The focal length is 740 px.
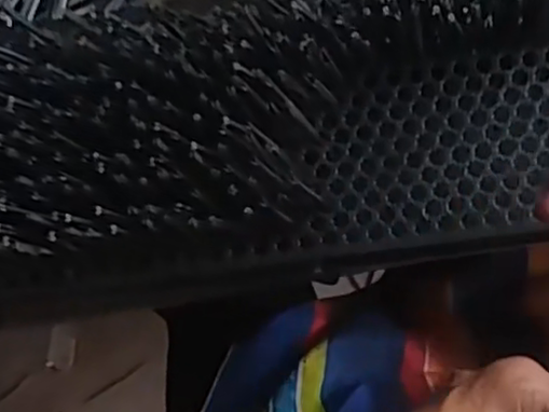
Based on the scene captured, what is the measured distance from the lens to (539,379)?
0.264 meters

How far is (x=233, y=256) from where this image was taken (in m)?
0.390

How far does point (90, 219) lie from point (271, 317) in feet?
0.555

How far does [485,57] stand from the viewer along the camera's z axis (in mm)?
381

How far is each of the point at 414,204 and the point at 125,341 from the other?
2.367 ft

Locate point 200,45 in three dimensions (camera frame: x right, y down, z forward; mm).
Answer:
(-32, -73, 361)

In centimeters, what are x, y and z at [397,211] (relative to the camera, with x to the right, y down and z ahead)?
(6.4, 0.3, 37.6)

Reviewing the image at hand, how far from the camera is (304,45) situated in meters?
0.356

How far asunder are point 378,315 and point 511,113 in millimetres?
190

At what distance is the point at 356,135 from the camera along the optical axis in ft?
1.276

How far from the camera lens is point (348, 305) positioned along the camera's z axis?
0.524 meters

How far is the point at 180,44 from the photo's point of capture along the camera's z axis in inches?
14.37

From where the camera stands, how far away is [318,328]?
1.658 feet

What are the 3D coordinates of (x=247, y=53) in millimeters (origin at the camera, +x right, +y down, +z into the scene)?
(-10, -71, 363)

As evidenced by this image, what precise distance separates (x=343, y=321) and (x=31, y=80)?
25.0 cm

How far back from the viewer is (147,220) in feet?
1.174
